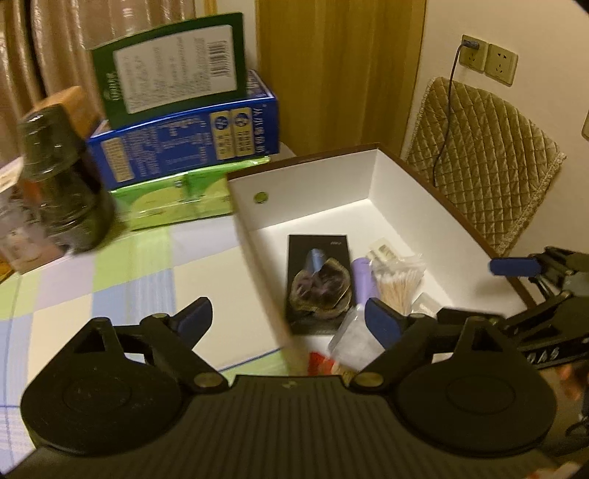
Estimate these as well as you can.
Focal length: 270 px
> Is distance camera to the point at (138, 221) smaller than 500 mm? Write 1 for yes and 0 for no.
1
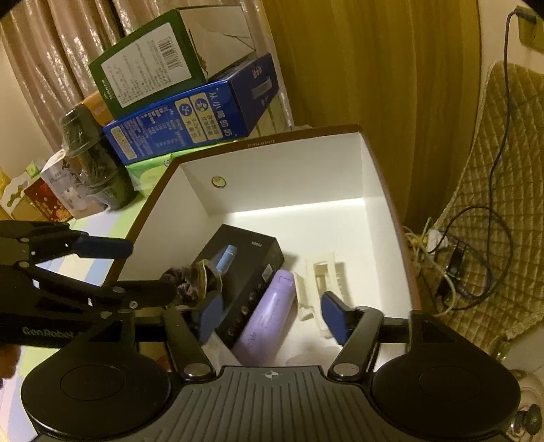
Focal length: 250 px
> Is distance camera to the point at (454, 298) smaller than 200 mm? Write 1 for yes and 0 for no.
0
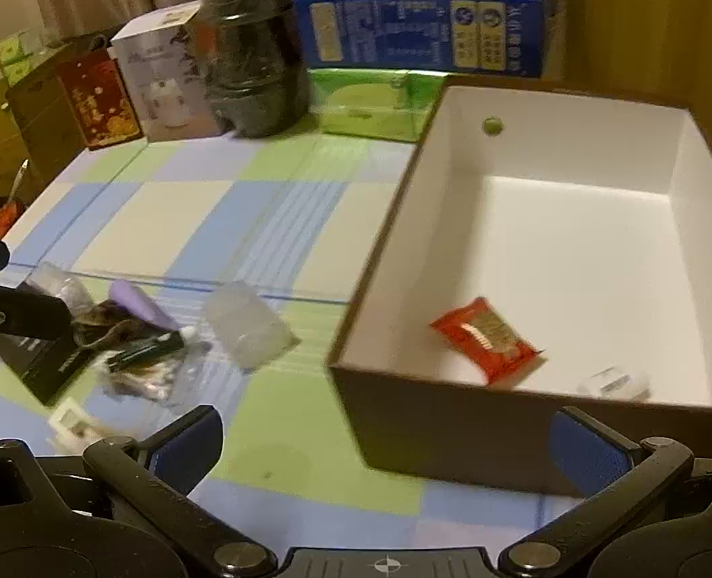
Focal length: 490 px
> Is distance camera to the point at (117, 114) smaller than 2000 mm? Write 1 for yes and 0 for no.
1
